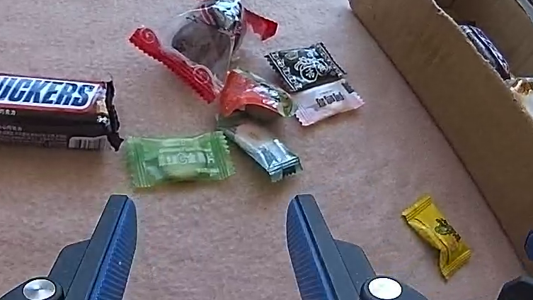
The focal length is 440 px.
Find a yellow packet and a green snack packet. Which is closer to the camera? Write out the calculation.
Yellow packet: pixel (422, 216), depth ≈ 21.6 cm
Green snack packet: pixel (155, 162), depth ≈ 19.2 cm
Comparison: 19.2 < 21.6
Closer: green snack packet
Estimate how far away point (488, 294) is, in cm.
19.1
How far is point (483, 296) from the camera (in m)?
0.190
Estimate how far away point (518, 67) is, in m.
0.341
